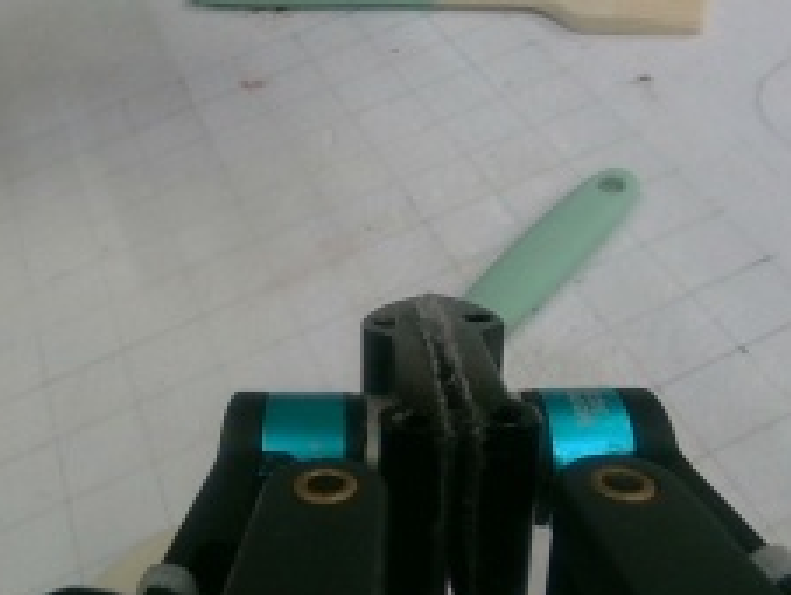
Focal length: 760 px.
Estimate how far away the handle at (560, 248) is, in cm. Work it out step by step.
Real size ≈ 1.7 cm
Edges: (535, 223), (579, 268)
Apparent size = √((579 - 535)² + (268 - 223)²) = 63 px
Depth = focal length × real size / apparent size = 760 × 1.7 / 63 = 20.5 cm
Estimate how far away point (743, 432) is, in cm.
17.2
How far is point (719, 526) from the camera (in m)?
0.062
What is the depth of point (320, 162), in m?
0.252
